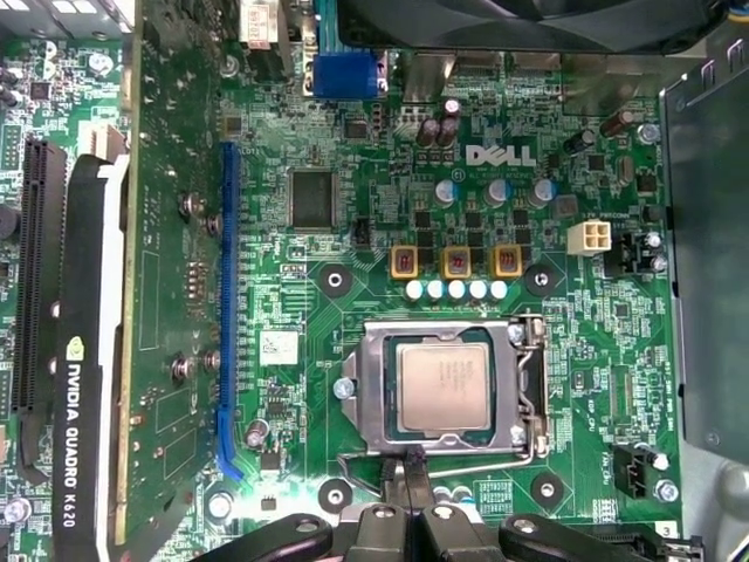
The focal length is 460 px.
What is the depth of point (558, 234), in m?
0.17
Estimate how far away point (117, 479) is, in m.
0.09
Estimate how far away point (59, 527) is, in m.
0.09
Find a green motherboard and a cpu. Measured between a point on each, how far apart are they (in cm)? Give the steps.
Green motherboard: pixel (385, 152), depth ~ 17.1 cm
Cpu: pixel (445, 392), depth ~ 16.1 cm
Gap across the image ~ 8.9 cm
Depth gap = 17.1 - 16.1 = 1.0 cm
Straight-line distance = sqrt(gap across the image**2 + depth gap**2) = sqrt(8.9**2 + 1.0**2) = 9.0 cm
